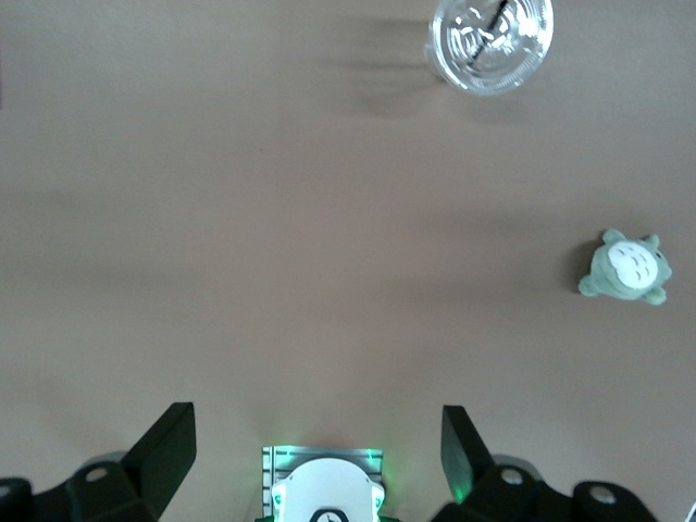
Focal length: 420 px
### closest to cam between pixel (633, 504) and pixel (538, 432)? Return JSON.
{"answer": "pixel (633, 504)"}

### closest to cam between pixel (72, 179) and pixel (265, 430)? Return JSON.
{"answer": "pixel (72, 179)"}

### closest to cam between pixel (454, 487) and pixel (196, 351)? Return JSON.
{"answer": "pixel (454, 487)"}

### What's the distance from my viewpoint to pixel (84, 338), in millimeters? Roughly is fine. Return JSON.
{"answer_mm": 597}

